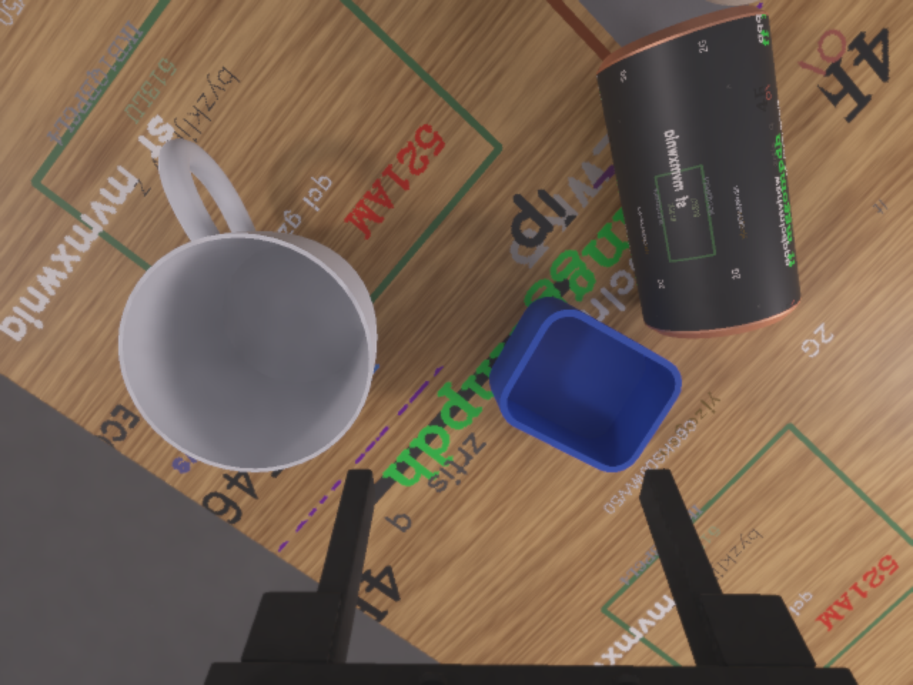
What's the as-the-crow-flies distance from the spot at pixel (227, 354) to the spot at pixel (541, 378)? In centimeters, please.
approx. 15.8 cm
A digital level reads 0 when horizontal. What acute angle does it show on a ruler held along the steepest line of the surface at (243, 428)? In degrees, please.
approx. 87 degrees
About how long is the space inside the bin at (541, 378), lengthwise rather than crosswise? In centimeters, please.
approx. 7.0 cm
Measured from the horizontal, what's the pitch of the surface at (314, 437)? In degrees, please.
approx. 89 degrees
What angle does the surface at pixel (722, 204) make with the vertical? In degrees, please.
approx. 75 degrees
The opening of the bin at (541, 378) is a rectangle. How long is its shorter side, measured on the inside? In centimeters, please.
approx. 5.5 cm
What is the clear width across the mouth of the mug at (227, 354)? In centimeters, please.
approx. 8.4 cm
